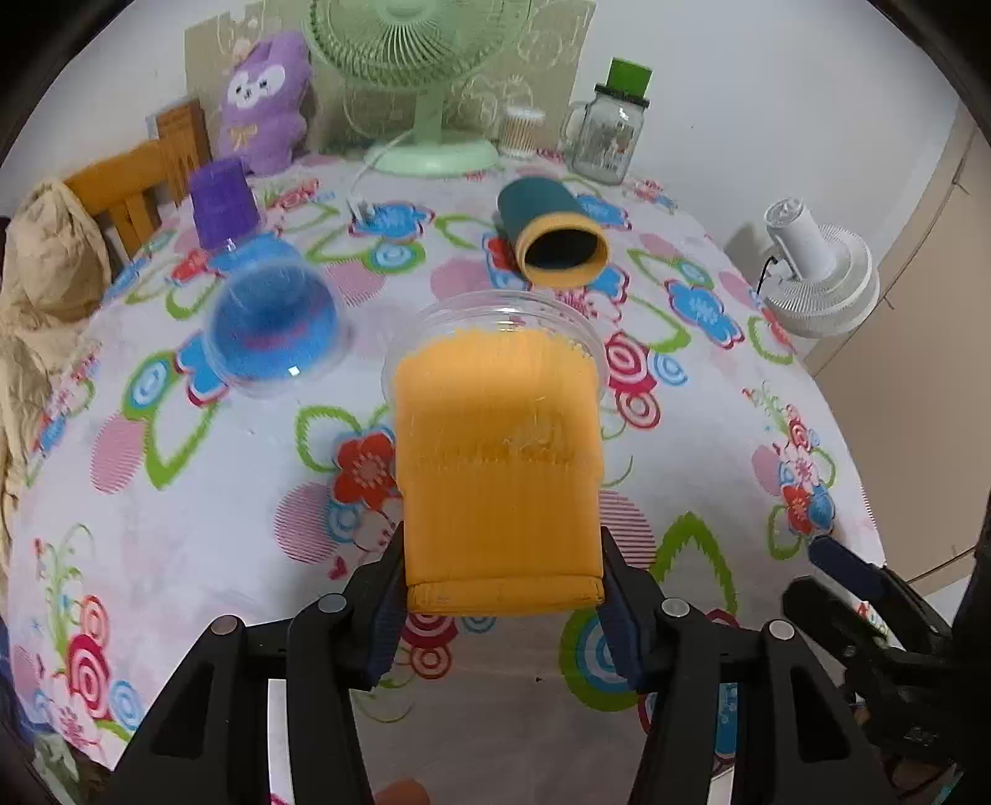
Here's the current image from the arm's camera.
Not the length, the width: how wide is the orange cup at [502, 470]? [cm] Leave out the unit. 5.4
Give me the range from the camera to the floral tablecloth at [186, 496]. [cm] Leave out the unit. 14.6
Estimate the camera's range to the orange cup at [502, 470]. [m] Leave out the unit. 0.084
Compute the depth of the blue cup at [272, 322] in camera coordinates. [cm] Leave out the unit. 20.0
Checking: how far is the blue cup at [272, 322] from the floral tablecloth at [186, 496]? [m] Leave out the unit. 0.117
